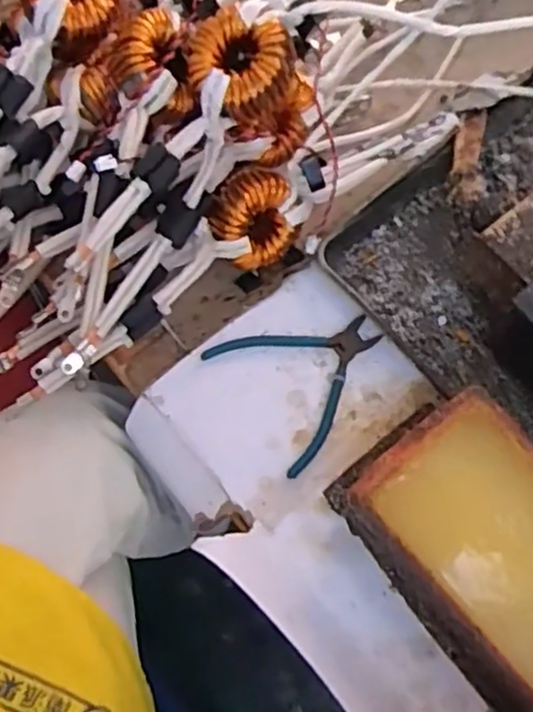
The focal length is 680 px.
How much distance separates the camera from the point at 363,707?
0.463m

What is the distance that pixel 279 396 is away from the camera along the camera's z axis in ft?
1.867

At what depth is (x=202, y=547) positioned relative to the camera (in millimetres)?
482

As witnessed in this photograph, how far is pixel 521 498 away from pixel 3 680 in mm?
401

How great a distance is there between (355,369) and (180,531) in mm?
287

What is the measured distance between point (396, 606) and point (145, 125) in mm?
426

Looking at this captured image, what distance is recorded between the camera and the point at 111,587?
57.9cm

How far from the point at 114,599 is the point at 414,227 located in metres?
0.432

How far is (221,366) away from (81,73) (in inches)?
10.47

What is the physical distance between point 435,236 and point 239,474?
28.6 cm

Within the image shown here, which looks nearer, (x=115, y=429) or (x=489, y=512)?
(x=489, y=512)

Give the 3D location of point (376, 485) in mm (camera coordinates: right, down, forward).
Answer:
(77, 91, 472)

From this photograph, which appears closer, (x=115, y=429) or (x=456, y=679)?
(x=456, y=679)

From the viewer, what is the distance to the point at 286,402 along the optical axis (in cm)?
56.7

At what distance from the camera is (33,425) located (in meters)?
0.553

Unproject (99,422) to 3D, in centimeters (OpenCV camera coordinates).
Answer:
(-14.4, 5.8, 57.5)

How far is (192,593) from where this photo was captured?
1222 mm

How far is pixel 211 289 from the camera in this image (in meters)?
0.630

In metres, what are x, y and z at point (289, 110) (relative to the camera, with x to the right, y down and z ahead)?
(0.019, -0.205, 0.605)

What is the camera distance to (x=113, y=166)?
531 millimetres

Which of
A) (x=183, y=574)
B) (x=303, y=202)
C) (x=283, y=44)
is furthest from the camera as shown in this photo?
(x=183, y=574)

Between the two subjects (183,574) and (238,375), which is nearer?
(238,375)

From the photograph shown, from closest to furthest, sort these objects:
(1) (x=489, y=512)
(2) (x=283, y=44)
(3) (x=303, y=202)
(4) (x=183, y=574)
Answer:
1. (1) (x=489, y=512)
2. (2) (x=283, y=44)
3. (3) (x=303, y=202)
4. (4) (x=183, y=574)
